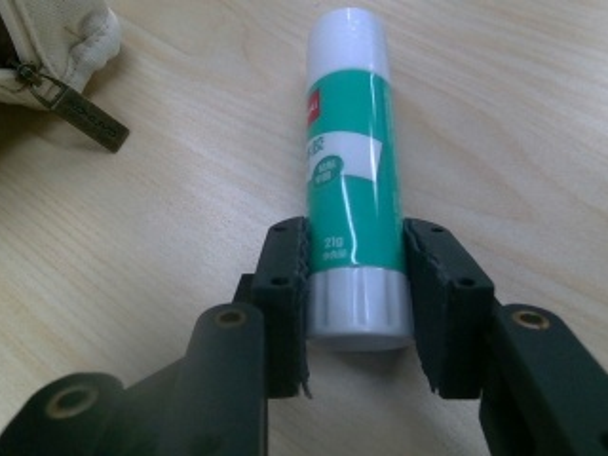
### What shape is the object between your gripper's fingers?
A cylinder.

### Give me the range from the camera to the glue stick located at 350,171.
approx. 9.1 cm

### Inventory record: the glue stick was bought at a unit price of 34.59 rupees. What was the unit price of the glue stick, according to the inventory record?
The glue stick's unit price was 34.59 rupees.

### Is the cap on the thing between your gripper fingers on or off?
On.

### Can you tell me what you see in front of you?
A green and white glue stick is lying on a pale wood-grain surface, between the two dark fingers of my gripper. At the upper left is the corner of a beige fabric item with a zipper and a dark metal pull.

